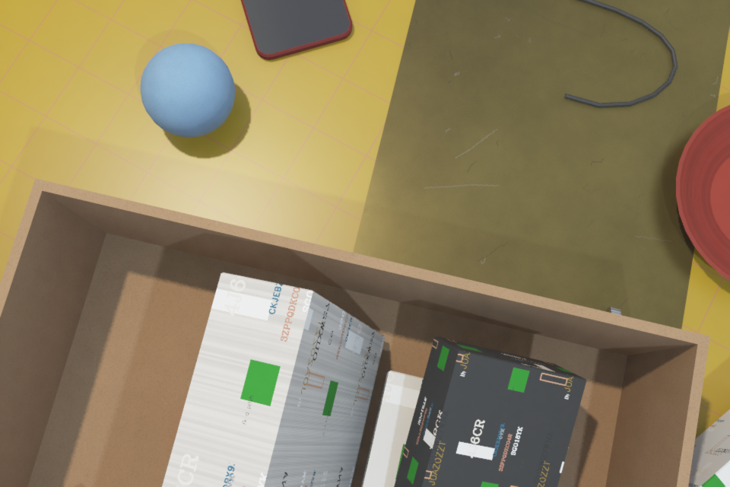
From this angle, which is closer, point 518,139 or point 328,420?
point 328,420

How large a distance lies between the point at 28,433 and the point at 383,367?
0.242 metres

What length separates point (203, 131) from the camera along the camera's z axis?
551 millimetres

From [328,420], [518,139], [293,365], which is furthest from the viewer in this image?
[518,139]

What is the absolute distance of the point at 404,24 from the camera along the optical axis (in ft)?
1.984

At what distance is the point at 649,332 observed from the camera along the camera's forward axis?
43.7 cm

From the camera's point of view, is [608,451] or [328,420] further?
[608,451]

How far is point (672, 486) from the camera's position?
0.426 m

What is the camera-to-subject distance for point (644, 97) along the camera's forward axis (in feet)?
1.934

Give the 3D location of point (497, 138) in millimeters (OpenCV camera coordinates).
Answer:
(101, -79, 586)

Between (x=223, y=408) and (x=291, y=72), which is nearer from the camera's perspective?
(x=223, y=408)

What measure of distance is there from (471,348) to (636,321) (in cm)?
9.6

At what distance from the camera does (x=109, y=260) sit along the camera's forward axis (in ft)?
1.843

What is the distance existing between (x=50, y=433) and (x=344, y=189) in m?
0.270

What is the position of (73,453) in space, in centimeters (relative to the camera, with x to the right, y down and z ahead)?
(-20.2, 14.5, 53.5)

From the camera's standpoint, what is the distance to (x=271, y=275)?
0.561m

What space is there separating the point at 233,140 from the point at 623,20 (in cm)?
31.9

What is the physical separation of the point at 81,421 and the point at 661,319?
1.377 feet

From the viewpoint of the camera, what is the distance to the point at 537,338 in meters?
0.553

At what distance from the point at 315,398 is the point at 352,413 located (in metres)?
0.081

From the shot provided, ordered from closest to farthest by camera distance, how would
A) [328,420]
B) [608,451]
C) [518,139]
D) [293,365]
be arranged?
[293,365] < [328,420] < [608,451] < [518,139]

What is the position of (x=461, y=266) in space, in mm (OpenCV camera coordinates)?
(71, 17, 566)

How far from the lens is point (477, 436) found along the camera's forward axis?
0.448 metres
